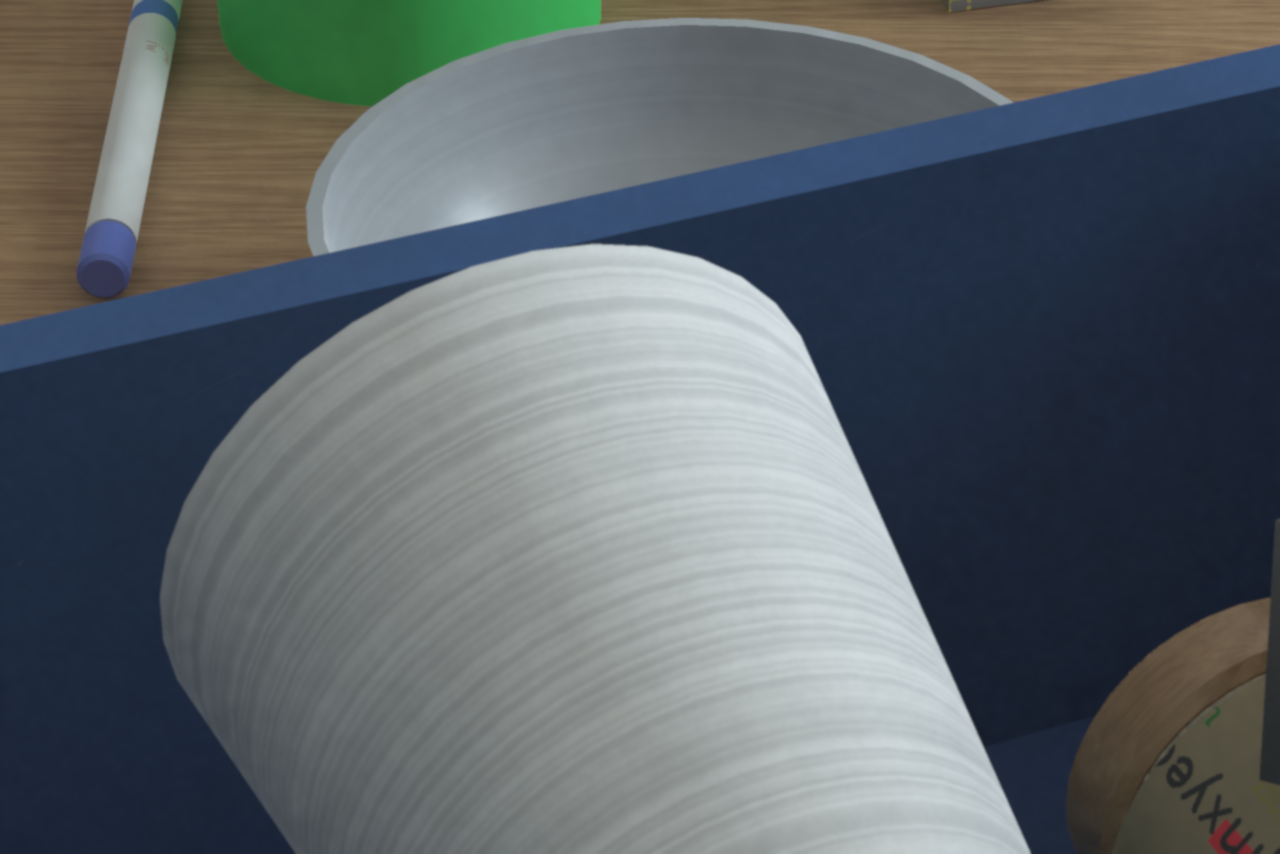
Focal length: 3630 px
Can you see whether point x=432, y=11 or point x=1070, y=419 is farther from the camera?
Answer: Point x=432, y=11
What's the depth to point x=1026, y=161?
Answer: 54.9 cm
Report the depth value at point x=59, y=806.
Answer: 54.1 cm
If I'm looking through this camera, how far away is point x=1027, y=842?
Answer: 59.2 cm
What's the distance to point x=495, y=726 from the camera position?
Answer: 40.4 cm
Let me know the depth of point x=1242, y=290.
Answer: 58.0 cm
